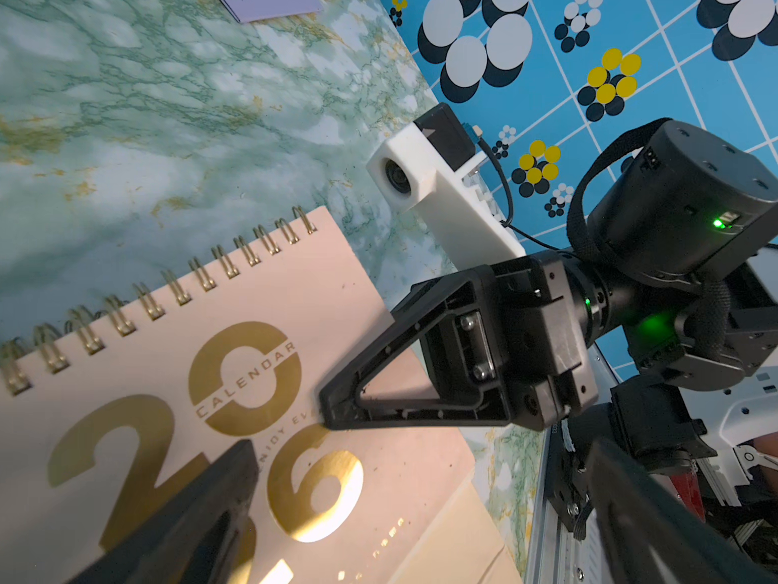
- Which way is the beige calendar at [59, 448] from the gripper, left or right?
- Left.
